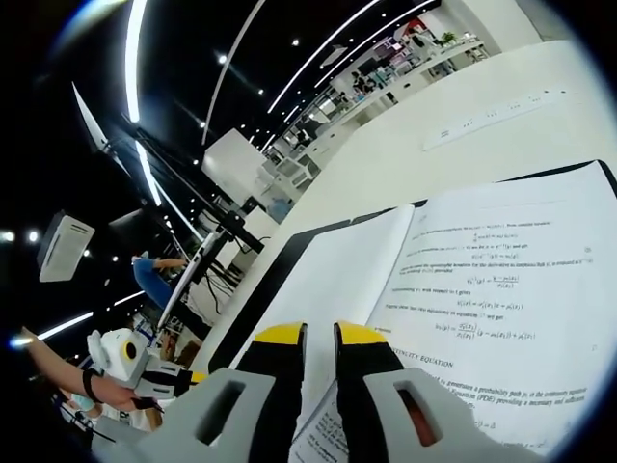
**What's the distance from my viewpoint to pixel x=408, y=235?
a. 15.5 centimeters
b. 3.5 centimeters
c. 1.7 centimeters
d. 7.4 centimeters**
a

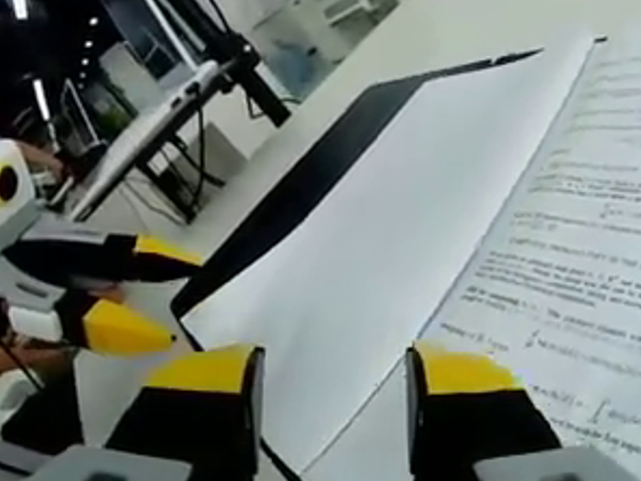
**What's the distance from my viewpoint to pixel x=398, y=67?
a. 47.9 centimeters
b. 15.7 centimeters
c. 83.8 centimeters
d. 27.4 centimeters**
a

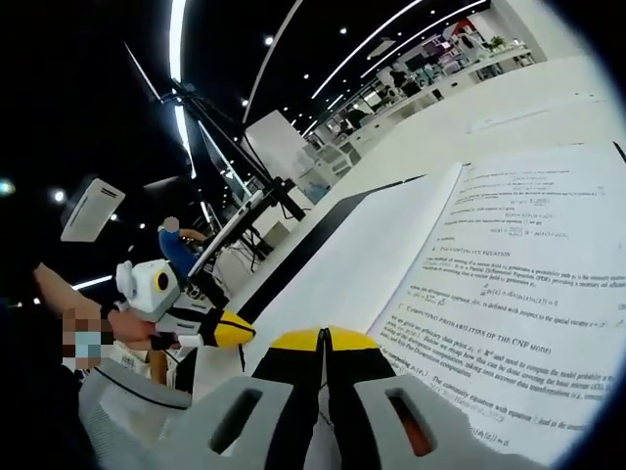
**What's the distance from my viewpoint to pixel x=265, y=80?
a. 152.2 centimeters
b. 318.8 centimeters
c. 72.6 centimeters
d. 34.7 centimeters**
b

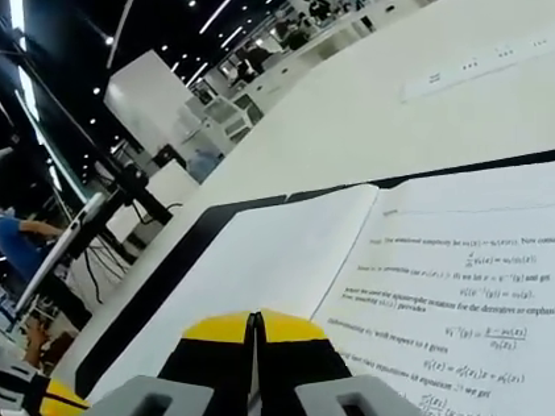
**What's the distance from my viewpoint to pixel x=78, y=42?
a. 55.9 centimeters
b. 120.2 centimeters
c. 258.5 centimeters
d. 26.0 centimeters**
c

